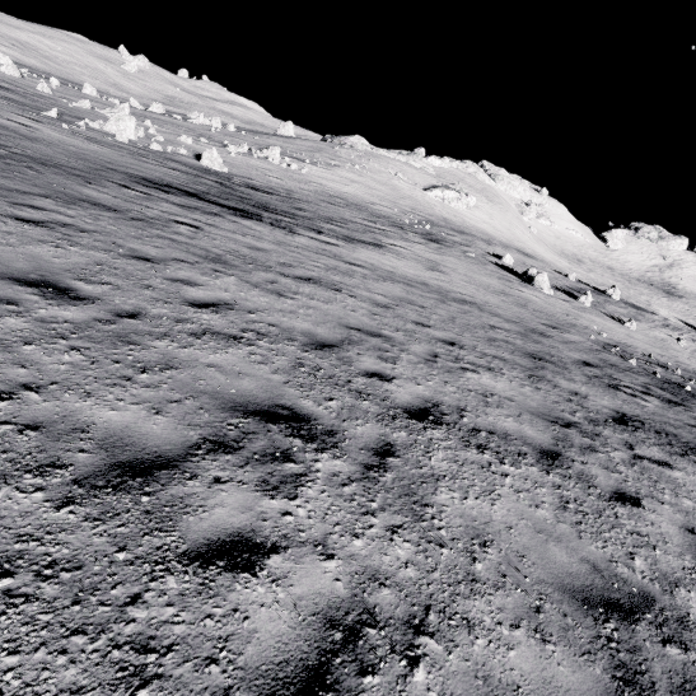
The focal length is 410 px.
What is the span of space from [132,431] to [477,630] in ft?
11.5

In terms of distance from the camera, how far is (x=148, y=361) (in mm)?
5055

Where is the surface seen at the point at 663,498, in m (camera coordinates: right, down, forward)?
(5.02, 2.37, 6.49)

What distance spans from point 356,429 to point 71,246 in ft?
20.8

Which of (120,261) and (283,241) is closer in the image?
(120,261)

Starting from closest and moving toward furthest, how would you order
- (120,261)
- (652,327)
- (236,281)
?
(120,261)
(236,281)
(652,327)

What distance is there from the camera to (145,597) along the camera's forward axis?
272 centimetres

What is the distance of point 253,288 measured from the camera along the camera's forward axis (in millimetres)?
8771

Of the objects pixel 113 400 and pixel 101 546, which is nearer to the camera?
pixel 101 546

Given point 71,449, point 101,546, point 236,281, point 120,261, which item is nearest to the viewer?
point 101,546

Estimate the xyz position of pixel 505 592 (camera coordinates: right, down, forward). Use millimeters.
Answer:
(1443, 2223, 3768)

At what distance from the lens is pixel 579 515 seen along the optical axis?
5268mm

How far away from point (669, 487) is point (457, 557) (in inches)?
209

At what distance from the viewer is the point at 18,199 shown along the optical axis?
8.82 metres

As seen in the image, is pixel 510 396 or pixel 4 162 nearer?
pixel 510 396

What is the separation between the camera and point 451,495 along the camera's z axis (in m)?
4.74

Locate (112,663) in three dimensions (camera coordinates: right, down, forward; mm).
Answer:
(-1328, 1776, 2366)

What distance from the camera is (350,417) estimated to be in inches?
216

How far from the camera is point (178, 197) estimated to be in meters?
14.7

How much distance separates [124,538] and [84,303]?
13.3ft

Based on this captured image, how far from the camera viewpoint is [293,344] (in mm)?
6910

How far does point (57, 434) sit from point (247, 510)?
1801 mm

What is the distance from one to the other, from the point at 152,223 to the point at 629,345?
22517 mm
